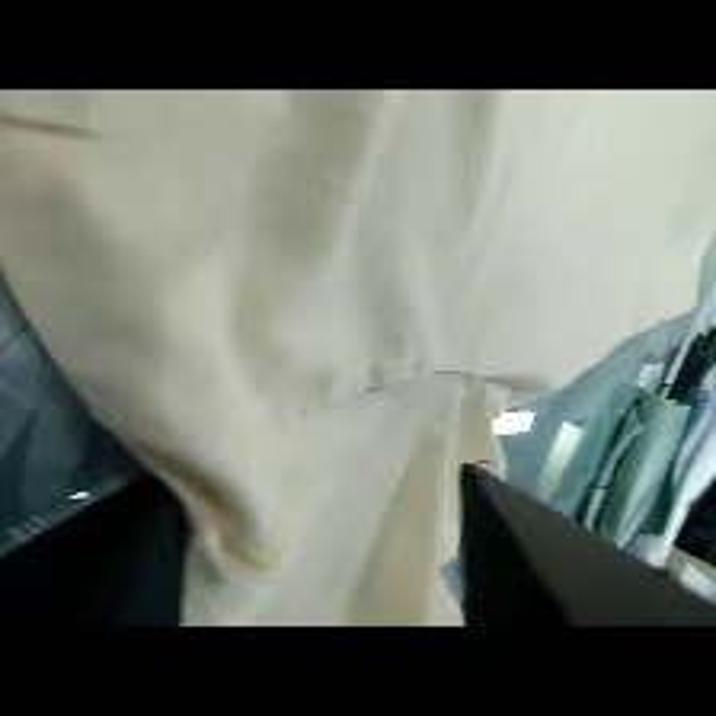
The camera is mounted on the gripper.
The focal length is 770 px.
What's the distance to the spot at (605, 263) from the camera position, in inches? 15.4 in
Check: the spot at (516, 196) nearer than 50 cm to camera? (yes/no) yes
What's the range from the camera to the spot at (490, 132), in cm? 22.9 cm
